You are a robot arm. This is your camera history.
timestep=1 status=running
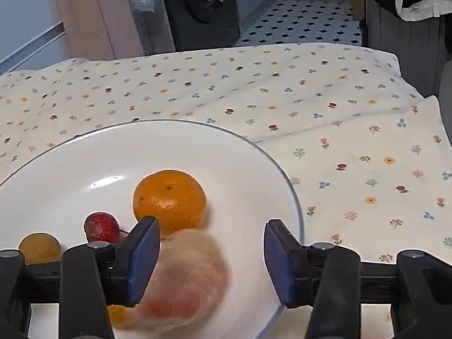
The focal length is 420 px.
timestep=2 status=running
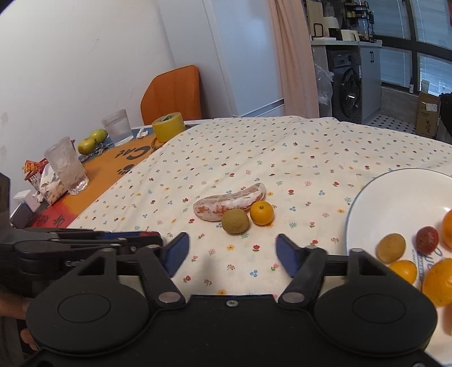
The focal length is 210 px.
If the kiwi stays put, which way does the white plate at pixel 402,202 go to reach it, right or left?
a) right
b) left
b
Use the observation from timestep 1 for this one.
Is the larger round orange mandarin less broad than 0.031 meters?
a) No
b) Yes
a
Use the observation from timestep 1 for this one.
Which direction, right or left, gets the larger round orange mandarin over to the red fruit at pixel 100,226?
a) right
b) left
b
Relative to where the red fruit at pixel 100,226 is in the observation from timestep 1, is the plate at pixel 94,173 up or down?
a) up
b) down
a
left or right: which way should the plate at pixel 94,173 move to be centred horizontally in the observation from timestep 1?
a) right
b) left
a
